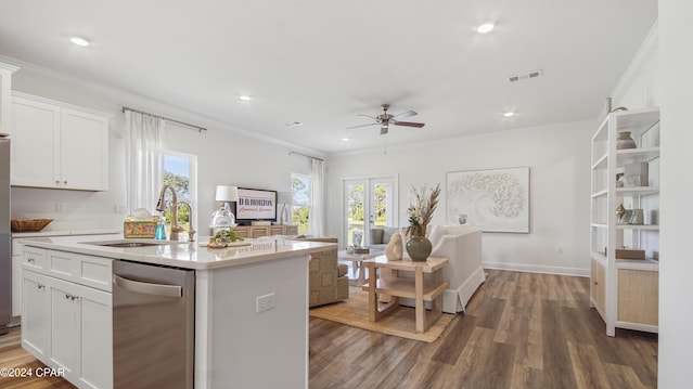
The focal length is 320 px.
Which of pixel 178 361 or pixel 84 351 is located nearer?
pixel 178 361

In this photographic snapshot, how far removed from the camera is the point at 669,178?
3.53ft

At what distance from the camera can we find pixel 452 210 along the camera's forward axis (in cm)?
667

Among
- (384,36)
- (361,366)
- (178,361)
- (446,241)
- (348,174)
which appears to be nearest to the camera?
(178,361)

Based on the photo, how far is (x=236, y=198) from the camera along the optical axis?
5.44 meters

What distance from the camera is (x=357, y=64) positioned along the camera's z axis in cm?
343

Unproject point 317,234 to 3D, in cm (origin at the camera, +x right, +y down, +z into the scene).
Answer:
(-73, 99, 799)

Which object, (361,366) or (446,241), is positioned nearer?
(361,366)

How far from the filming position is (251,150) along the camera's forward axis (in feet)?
20.8

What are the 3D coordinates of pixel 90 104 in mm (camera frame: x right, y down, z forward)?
(-3211, -1131, 4027)

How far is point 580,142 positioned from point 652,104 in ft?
9.01

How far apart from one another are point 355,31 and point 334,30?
0.59ft

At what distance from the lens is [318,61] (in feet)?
11.0

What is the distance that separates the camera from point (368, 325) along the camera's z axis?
3.14 meters

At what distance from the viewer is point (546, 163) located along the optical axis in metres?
5.89

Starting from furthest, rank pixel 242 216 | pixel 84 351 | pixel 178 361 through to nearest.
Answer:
pixel 242 216, pixel 84 351, pixel 178 361

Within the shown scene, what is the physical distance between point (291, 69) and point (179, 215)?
10.1ft

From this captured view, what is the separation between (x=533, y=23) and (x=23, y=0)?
13.1 feet

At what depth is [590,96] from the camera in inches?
174

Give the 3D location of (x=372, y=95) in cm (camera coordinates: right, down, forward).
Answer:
(35, -133, 433)

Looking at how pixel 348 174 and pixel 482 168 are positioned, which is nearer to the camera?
pixel 482 168

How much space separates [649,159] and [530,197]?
2.89m

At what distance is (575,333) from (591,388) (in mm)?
1063
